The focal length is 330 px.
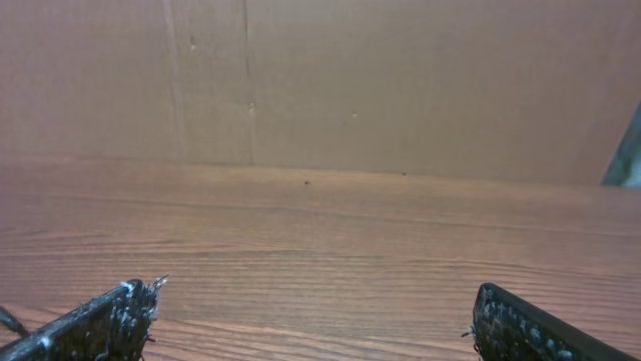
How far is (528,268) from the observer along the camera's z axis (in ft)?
1.27

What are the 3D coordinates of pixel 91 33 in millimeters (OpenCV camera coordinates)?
(-404, -259, 575)

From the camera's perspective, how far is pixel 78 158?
2.184ft

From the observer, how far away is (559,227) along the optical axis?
0.47m

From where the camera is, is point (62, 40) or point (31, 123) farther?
point (31, 123)

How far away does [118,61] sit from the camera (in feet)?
1.94

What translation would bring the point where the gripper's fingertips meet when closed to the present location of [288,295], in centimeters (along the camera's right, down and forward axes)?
(-3.0, 8.8, 24.7)

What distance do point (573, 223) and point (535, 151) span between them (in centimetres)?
16.2

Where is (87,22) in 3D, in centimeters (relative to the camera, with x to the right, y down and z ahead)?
(-40.6, -27.6, 56.8)

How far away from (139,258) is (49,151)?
0.48 meters

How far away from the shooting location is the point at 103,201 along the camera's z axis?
510 millimetres

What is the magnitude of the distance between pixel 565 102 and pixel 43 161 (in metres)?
0.98

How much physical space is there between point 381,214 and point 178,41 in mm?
457

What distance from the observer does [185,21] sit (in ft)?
1.82

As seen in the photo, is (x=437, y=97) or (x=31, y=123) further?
(x=31, y=123)

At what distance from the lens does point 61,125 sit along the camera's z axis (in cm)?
65.3

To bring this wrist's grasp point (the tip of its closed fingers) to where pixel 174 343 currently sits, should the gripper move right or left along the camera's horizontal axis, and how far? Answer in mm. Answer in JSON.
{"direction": "left", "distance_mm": 127}

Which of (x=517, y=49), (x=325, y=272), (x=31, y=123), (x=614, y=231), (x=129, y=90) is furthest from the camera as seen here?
(x=31, y=123)

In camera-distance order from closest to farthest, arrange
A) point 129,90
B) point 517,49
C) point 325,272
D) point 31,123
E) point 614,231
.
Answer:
point 325,272
point 614,231
point 517,49
point 129,90
point 31,123

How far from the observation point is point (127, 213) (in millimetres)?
481

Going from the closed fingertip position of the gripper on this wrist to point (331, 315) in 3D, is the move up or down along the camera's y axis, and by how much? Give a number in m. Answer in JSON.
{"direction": "down", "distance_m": 0.100}

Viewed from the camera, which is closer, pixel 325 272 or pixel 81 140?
pixel 325 272

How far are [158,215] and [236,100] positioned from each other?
249 millimetres

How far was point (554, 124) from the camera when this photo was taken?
0.57 meters

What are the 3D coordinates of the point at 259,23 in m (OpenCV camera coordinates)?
(-0.097, -0.261, 0.545)

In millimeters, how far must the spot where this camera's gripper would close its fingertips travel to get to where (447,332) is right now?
267

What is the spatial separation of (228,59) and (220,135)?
0.14 m
